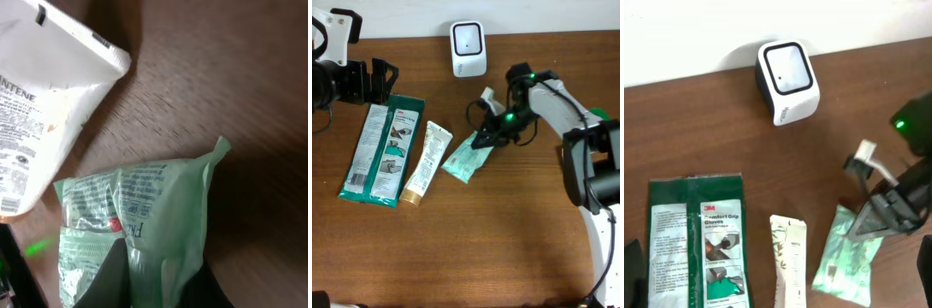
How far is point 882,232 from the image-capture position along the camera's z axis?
0.400 metres

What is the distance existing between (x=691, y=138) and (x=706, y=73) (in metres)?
0.140

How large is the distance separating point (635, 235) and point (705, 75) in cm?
30.1

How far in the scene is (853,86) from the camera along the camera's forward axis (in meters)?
0.581

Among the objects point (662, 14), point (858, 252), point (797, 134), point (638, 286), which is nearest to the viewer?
point (638, 286)

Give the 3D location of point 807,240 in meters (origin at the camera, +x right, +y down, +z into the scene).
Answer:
(0.047, 0.137, 0.438)

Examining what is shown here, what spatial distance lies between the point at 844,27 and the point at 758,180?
34.7 centimetres

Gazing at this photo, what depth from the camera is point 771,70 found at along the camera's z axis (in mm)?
458

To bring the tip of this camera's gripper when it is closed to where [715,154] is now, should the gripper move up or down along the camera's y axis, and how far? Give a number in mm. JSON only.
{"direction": "up", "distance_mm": 33}

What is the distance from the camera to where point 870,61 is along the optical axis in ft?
2.037

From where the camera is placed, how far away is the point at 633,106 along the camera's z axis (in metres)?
0.474

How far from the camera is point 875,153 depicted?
0.525 m

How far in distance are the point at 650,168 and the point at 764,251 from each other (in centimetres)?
22.1

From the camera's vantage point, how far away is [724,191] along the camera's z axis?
0.438 metres

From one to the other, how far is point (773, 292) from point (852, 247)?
5.67 inches

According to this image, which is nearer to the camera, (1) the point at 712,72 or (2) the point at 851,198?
(2) the point at 851,198

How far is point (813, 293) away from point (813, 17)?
1.495 ft

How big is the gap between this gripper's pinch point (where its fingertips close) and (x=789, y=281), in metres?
0.298

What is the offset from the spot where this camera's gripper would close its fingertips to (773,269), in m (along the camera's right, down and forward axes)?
(-0.008, 0.137, 0.315)

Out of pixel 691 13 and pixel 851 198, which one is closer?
pixel 691 13

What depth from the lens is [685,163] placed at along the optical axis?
1.478ft

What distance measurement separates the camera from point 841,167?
0.500 m

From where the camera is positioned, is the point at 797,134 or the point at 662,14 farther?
the point at 797,134

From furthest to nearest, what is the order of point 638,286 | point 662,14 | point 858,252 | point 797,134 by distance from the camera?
1. point 797,134
2. point 858,252
3. point 662,14
4. point 638,286

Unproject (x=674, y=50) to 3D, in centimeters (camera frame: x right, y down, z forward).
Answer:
(-16.7, -16.7, 45.2)

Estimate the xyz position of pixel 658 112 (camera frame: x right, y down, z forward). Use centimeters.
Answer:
(-20.4, -7.1, 47.8)

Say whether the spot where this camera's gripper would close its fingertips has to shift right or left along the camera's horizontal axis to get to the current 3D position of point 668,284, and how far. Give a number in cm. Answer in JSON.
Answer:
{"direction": "left", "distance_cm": 14.8}
